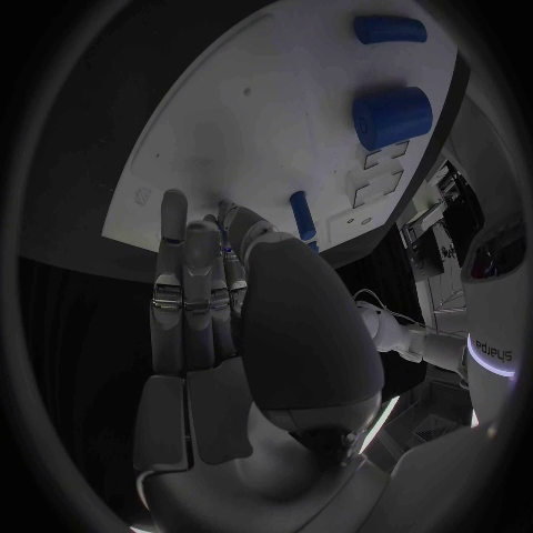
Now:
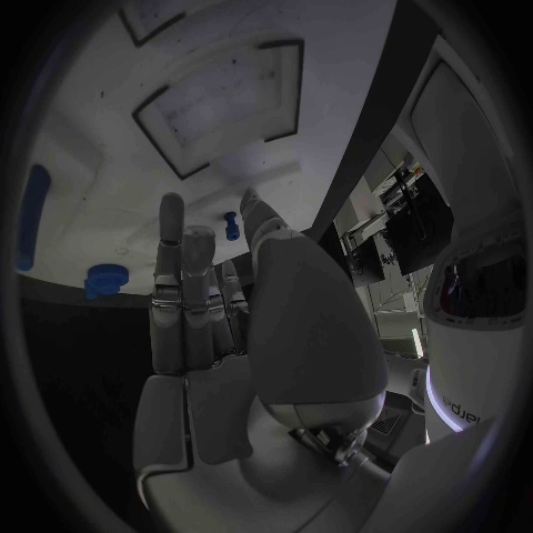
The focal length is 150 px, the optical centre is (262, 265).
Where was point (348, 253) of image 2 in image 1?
[408, 246]
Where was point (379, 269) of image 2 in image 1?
[439, 262]
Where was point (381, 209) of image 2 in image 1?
[438, 198]
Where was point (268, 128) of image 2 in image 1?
[385, 190]
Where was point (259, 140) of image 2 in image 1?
[380, 194]
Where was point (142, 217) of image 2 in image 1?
[313, 221]
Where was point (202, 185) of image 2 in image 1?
[346, 207]
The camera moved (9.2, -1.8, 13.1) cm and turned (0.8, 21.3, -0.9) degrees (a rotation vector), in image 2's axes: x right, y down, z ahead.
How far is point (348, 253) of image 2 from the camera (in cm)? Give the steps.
Same point in image 1: (408, 246)
Lens distortion: too large to triangulate
Depth: about 141.0 cm
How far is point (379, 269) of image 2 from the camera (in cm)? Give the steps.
Same point in image 1: (439, 262)
Lens distortion: too large to triangulate
Depth: about 118.4 cm
